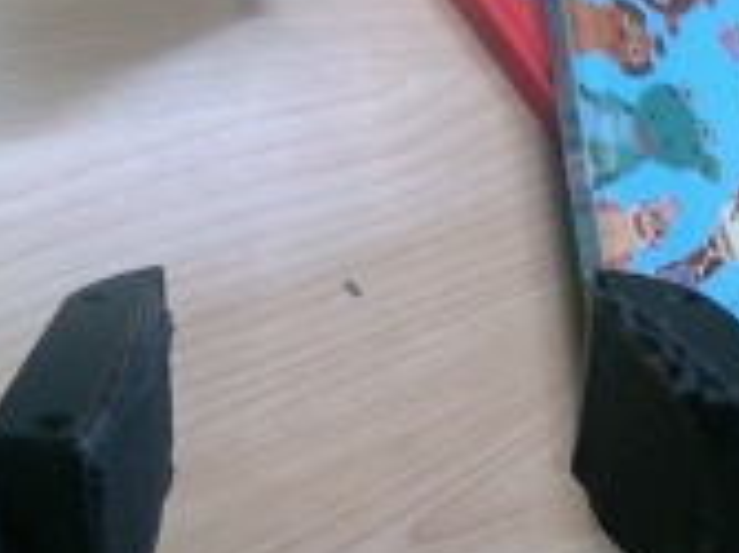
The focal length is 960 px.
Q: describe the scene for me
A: The view looks down at a light wood-grain surface, with a black gripper finger at the lower left and another at the lower right. On the right is a flat item with cartoon animals on a bright blue background, next to something red. A tiny dark speck sits on the wood between the fingers, and the image is a bit blurry.
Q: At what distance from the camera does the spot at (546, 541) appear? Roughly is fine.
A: 30 cm
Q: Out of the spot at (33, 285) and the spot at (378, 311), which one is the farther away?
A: The spot at (378, 311)
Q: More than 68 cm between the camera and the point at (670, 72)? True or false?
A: False
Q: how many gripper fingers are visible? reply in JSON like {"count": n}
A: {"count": 2}
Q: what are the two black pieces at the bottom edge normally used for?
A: Gripping and picking up objects
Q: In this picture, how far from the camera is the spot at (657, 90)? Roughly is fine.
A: 34 cm
